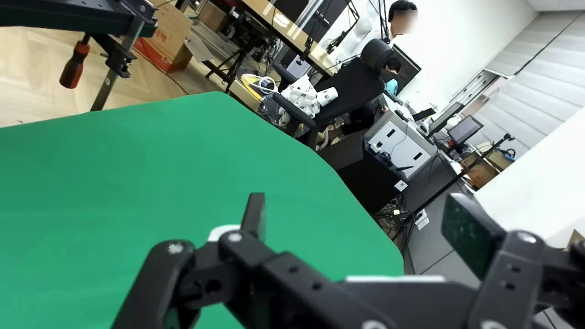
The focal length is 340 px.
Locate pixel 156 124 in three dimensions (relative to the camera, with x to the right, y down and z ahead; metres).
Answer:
(-0.260, -0.079, 0.632)

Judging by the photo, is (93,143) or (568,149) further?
(568,149)

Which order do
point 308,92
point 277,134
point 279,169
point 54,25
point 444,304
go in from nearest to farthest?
point 444,304 < point 54,25 < point 279,169 < point 277,134 < point 308,92

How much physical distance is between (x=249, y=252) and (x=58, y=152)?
45.3cm

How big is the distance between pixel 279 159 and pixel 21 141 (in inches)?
20.79

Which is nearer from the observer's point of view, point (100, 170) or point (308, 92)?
point (100, 170)

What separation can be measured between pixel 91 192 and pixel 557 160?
8.772ft

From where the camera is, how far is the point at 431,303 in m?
0.088

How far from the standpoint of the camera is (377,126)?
300.5 centimetres

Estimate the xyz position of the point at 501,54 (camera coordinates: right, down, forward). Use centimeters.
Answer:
(284.6, -153.7, 460.2)

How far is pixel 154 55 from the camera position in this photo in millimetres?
2499

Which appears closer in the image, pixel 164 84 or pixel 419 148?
pixel 164 84

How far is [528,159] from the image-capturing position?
2.428 m

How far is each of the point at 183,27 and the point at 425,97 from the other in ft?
12.220

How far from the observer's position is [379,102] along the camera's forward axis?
3.414m

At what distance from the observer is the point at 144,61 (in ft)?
8.137

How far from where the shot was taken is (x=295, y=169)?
0.872 meters

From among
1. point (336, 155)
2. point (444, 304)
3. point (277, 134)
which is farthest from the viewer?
point (336, 155)

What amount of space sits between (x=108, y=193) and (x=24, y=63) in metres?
1.745

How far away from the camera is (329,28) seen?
487.2 cm

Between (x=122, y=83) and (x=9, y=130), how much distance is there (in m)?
1.869

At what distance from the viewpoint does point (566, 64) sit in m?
3.384

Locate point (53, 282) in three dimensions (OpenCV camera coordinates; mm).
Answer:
(-237, 114, 330)
